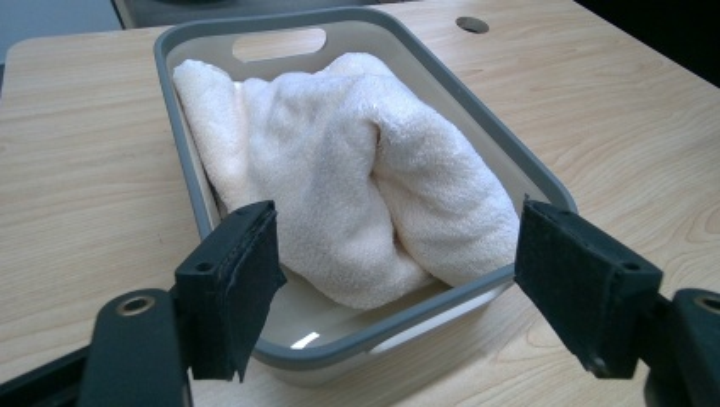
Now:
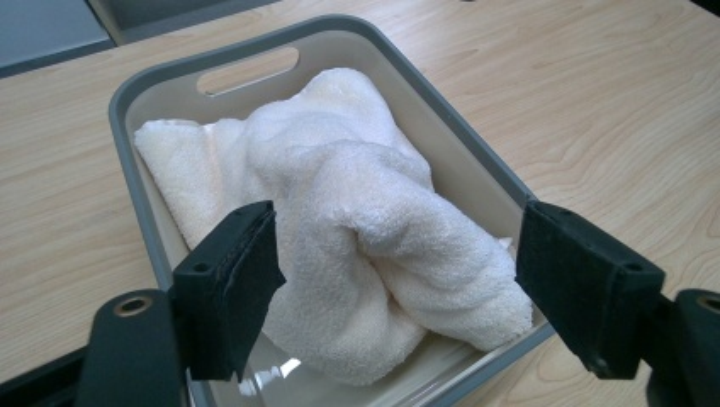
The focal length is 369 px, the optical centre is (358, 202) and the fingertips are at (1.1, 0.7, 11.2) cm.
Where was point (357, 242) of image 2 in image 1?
[378, 145]
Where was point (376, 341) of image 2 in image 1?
[380, 259]
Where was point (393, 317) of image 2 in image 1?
[396, 251]
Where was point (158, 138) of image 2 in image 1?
[196, 73]
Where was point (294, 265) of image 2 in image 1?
[317, 164]
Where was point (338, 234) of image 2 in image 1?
[364, 128]
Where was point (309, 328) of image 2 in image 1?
[324, 223]
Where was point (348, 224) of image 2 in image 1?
[375, 119]
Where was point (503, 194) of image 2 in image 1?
[510, 162]
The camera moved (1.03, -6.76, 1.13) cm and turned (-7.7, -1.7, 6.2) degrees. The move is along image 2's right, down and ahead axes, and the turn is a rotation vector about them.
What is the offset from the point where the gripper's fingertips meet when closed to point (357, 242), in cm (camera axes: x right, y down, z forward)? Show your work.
In image 1: (378, 145)
Lens distortion: small
Without the rotation = (378, 145) rotated by (7.7, 1.7, -6.2) degrees = (381, 90)
Shift in y = 90 − 242 = -152 px
Pixels from centre = 90 − 202 = -112 px
Depth = (focal length × move down − pixels from centre × move ahead) ÷ shift = (369 × (-6.76) − (-112) × 1.13) ÷ (-152) = (-2494.44 − (-126.56)) ÷ (-152) = -2367.88 ÷ (-152) = 15.6 cm
Right of the camera = (x − centre x) × depth ÷ focal length = (357 − 358) × 15.6 ÷ 369 = 0.0 cm
Down from the camera = (y − centre y) × depth ÷ focal length = (242 − 202) × 15.6 ÷ 369 = 1.7 cm
Offset = (right, down, depth) − fingertips = (0.0, 1.7, 15.6) − (1.1, 0.7, 11.2) = (-1.1, 1.0, 4.4) cm
Between the fingers? no
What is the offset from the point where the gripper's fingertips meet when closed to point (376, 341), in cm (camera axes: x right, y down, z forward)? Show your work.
In image 1: (380, 259)
Lens distortion: small
Without the rotation = (380, 259) rotated by (7.7, 1.7, -6.2) degrees = (394, 206)
Shift in y = 206 − 341 = -135 px
Pixels from centre = 206 − 202 = 4 px
Depth = (focal length × move down − pixels from centre × move ahead) ÷ shift = (369 × (-6.76) − 4 × 1.13) ÷ (-135) = (-2494.44 − 4.52) ÷ (-135) = -2498.96 ÷ (-135) = 18.5 cm
Right of the camera = (x − centre x) × depth ÷ focal length = (376 − 358) × 18.5 ÷ 369 = 0.9 cm
Down from the camera = (y − centre y) × depth ÷ focal length = (341 − 202) × 18.5 ÷ 369 = 7.0 cm
Offset = (right, down, depth) − fingertips = (0.9, 7.0, 18.5) − (1.1, 0.7, 11.2) = (-0.2, 6.3, 7.3) cm
Between the fingers? no
